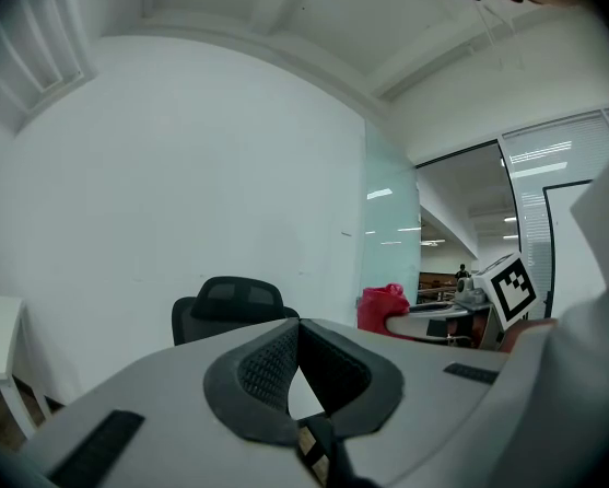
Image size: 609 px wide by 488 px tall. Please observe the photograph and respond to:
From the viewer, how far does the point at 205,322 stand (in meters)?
0.559

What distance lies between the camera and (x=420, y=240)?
1435 millimetres

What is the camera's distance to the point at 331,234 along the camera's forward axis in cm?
99.2

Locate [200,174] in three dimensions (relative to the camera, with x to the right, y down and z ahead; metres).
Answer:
(-0.480, -0.321, 0.648)

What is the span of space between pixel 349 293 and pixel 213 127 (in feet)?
4.108

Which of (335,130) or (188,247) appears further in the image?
(335,130)

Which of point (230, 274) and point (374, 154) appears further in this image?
point (374, 154)

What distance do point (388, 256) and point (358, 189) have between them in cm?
56.3

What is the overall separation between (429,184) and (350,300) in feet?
7.393

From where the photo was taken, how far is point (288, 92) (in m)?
0.904

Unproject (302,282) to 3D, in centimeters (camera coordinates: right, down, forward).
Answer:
(-1.1, 20.9, 87.4)

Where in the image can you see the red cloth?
[385, 306]

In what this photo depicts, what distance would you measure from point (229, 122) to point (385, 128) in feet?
6.332

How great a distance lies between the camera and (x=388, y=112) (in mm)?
1769

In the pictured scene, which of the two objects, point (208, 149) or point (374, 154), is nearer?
point (208, 149)

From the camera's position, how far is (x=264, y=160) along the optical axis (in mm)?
806

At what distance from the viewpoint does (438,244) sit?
4.206 metres

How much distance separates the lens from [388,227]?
4.054 ft
